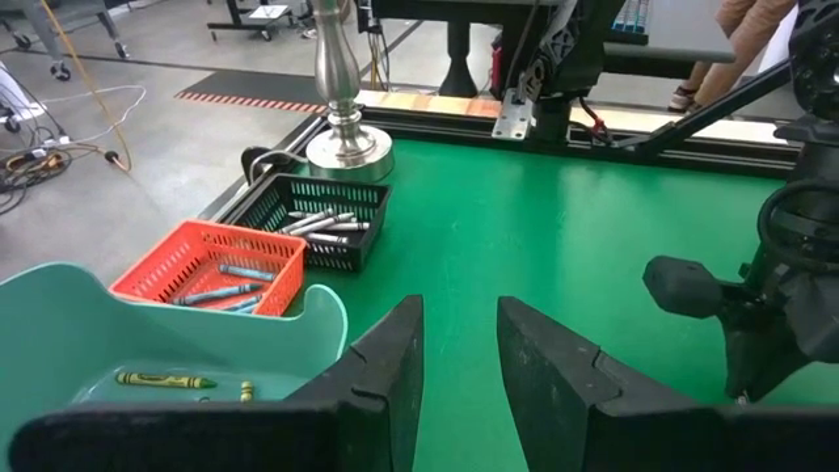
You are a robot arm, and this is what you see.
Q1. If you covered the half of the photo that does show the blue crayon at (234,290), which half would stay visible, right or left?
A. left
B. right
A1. B

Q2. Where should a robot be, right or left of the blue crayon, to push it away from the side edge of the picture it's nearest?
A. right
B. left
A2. B

